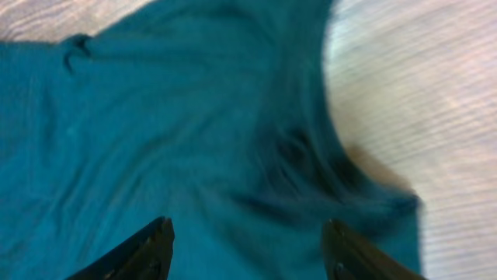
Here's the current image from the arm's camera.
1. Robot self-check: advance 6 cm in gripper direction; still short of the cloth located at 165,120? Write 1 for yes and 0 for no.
1
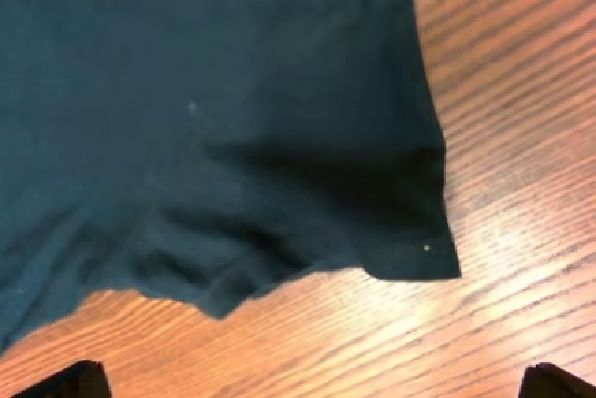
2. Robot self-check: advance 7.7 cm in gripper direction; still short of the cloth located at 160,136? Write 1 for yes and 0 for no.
1
